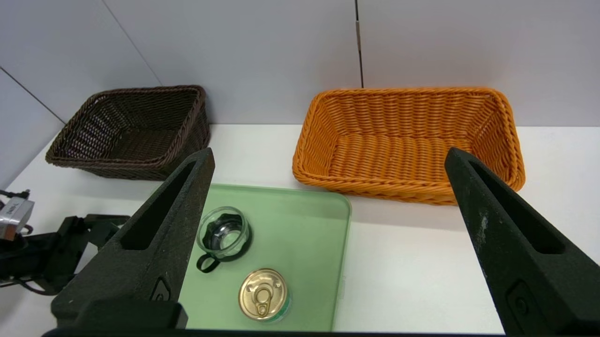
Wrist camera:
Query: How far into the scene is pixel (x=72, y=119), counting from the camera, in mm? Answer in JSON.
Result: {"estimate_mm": 630}
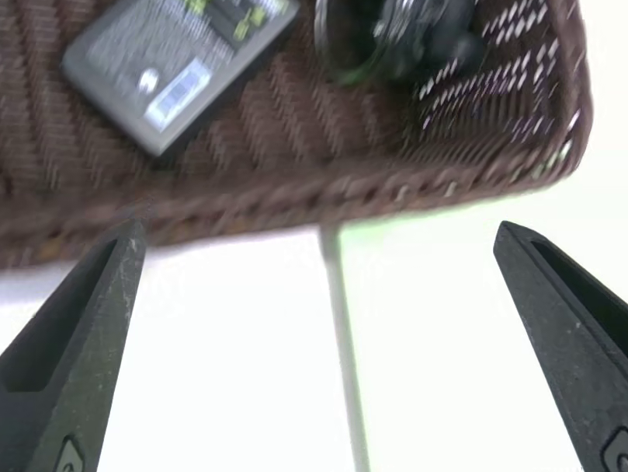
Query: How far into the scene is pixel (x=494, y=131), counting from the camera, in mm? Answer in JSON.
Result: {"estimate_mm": 234}
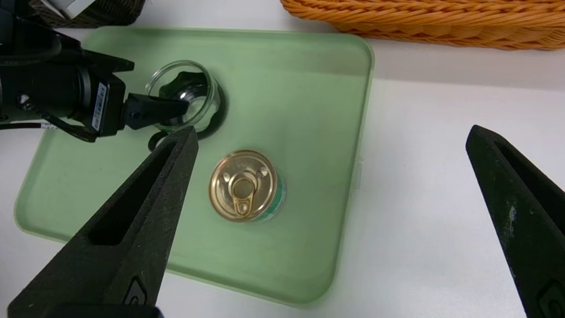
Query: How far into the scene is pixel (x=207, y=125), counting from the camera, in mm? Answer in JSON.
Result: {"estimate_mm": 374}
